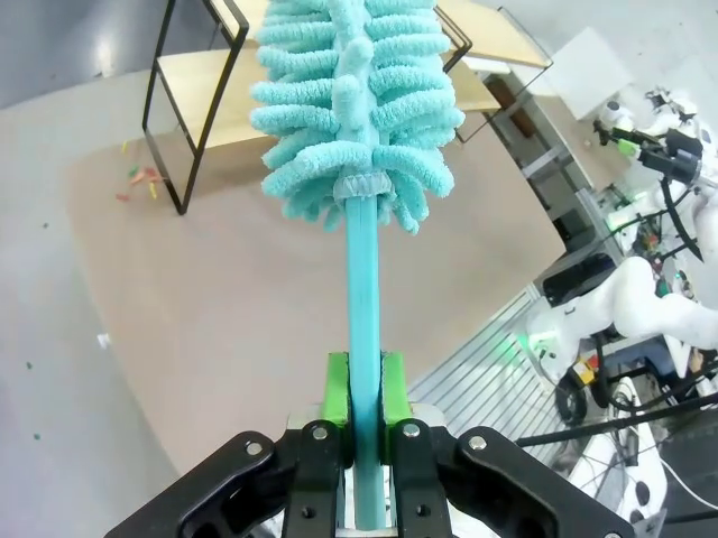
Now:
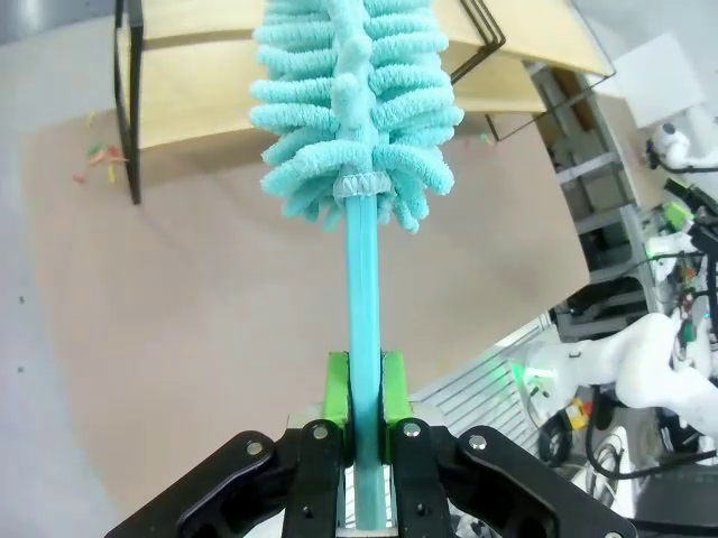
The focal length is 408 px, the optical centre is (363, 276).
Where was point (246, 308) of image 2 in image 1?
[294, 295]
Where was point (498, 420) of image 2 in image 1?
[516, 387]
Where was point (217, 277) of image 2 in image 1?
[264, 270]
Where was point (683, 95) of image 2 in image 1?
[614, 79]
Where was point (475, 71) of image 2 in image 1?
hidden
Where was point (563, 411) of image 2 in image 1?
[572, 370]
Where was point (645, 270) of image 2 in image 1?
[611, 244]
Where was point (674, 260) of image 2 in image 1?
[636, 228]
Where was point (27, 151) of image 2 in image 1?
[66, 176]
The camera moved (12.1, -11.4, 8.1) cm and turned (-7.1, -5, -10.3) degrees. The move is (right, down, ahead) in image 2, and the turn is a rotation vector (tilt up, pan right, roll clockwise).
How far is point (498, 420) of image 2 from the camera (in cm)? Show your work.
Match in image 1: (516, 387)
Lens distortion: too large to triangulate
Depth by eye ≈ 95.8 cm
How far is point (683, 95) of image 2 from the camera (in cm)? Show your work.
Match in image 1: (614, 79)
Lens distortion: too large to triangulate
Depth by eye ≈ 147.2 cm
